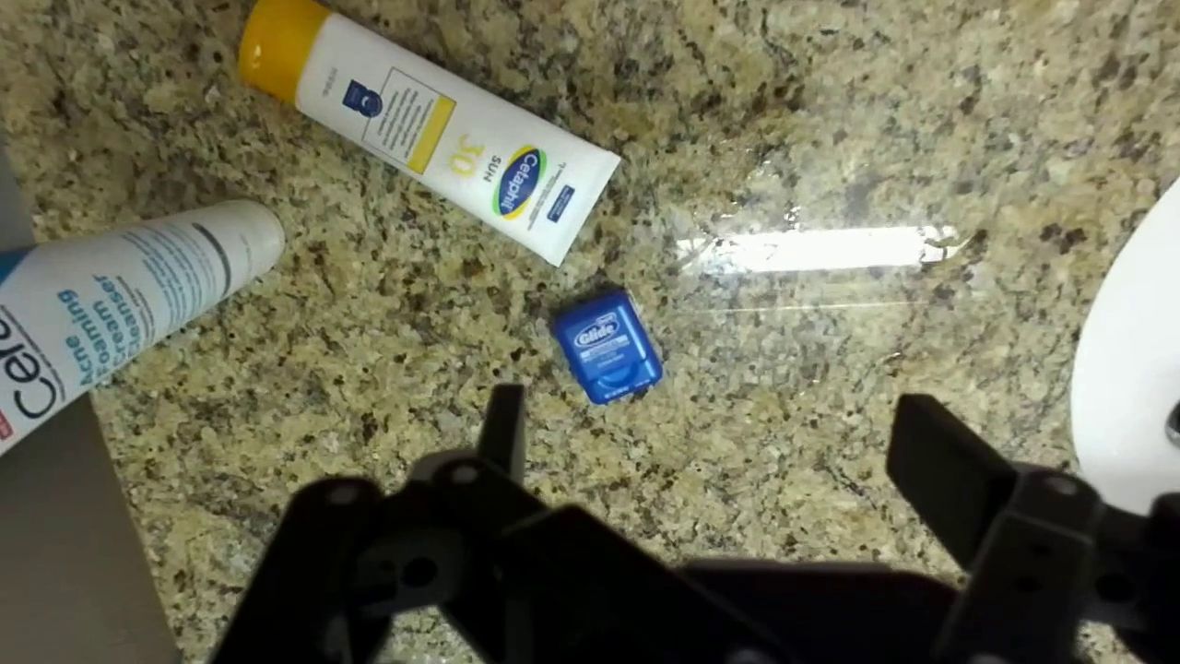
Is the floss's width bigger than 2 centimetres? Return a boolean.
Answer: True
I'd like to know which is nearer the camera: the yellow cap or the floss. Tell me briefly.
Answer: Looks like the yellow cap.
I'm wondering how far the yellow cap at (280,48) is from the floss at (608,347). In centimetres, please. Tell me briefly.
Answer: Straight line: 19.2 centimetres.
